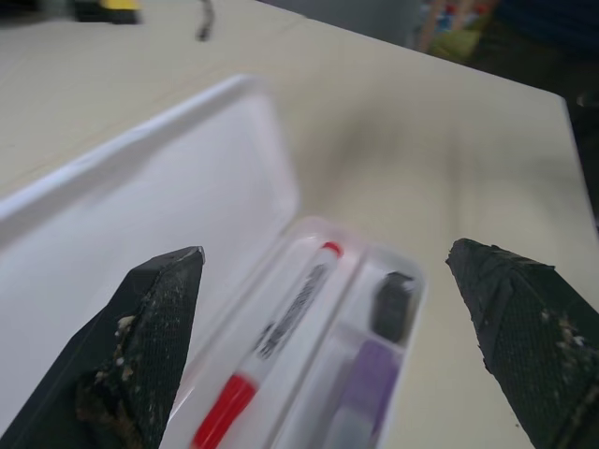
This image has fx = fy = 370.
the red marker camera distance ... 7 in
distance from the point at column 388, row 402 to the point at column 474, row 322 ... 3 in
